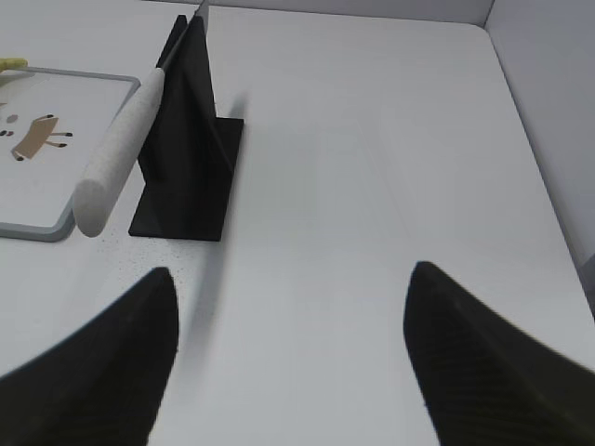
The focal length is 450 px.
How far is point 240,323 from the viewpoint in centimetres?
35.5

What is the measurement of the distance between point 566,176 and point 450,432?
429 millimetres

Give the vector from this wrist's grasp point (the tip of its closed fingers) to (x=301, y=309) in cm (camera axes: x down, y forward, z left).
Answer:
(5.8, 24.4, -0.3)

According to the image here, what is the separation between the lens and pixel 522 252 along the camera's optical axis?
1.344ft

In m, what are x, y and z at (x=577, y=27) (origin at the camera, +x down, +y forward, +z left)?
(-0.174, 0.449, -0.272)

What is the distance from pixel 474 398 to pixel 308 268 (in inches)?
12.08

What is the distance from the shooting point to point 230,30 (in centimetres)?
61.0

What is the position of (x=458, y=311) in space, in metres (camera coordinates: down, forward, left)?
(0.021, 0.092, -0.032)

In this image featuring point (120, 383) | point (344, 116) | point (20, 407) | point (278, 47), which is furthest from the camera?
point (278, 47)

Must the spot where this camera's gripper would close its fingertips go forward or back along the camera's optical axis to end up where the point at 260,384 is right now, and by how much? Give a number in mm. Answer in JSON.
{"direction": "forward", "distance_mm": 207}

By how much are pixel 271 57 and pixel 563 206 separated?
1.221ft

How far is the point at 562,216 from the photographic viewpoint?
0.45m

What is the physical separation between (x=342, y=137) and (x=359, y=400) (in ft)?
0.88

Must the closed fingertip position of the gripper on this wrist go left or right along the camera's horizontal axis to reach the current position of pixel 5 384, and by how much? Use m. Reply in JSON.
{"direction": "left", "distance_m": 0.044}

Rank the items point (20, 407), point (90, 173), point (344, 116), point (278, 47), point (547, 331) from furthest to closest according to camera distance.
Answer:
point (278, 47) → point (344, 116) → point (547, 331) → point (90, 173) → point (20, 407)

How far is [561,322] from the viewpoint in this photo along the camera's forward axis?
369 mm

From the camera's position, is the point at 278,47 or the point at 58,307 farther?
the point at 278,47

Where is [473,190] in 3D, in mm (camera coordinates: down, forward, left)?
(-15, 452, -172)

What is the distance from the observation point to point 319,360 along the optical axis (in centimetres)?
34.0

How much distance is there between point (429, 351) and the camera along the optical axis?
0.347ft

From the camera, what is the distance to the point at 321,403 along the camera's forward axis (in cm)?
32.1

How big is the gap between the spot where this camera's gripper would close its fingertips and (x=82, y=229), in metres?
0.17

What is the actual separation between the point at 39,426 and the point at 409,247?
1.221 feet

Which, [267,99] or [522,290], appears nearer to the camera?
[522,290]

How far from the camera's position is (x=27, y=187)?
421 millimetres

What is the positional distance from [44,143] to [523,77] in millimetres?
532

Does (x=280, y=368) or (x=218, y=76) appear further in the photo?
(x=218, y=76)
